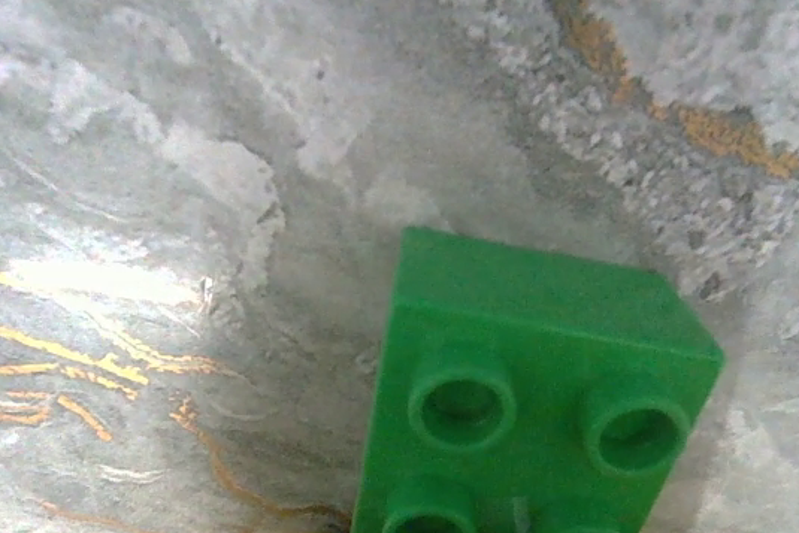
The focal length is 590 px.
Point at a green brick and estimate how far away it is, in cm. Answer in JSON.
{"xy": [545, 379], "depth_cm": 5.7}
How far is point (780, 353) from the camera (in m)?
0.075
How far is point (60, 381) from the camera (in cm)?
7.6
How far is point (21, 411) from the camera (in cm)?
7.8
